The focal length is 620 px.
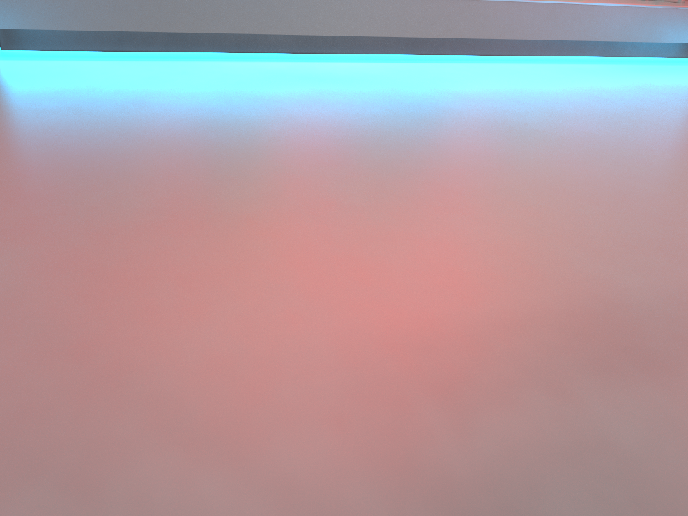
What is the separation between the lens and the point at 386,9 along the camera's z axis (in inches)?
91.6

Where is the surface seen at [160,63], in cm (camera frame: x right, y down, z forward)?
(-64, -67, 214)

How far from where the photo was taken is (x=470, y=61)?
8.49 feet

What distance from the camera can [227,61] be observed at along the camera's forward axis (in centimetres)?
227

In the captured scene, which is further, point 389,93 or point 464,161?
point 389,93

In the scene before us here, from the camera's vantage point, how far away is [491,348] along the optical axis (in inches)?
30.1

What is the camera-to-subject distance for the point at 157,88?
1.83 m

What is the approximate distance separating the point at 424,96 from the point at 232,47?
882 millimetres

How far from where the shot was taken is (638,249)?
3.44 feet

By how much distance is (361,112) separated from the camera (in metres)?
1.73

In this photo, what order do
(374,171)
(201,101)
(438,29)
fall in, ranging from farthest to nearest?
1. (438,29)
2. (201,101)
3. (374,171)

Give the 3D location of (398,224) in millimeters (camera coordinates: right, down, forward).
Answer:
(95, -59, 1077)

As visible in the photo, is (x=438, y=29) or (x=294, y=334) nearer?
(x=294, y=334)

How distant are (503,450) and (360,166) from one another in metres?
0.83

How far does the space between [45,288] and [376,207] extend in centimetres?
57

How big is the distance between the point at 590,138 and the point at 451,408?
4.02 ft

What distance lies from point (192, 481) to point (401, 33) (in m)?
2.15

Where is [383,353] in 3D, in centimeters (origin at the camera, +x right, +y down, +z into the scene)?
(5, 11, 74)

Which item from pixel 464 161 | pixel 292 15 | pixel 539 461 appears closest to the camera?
pixel 539 461

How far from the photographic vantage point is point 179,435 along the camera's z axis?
0.60 meters

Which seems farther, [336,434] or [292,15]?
[292,15]

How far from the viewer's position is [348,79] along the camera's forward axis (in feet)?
6.93

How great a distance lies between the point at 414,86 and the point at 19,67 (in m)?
1.27
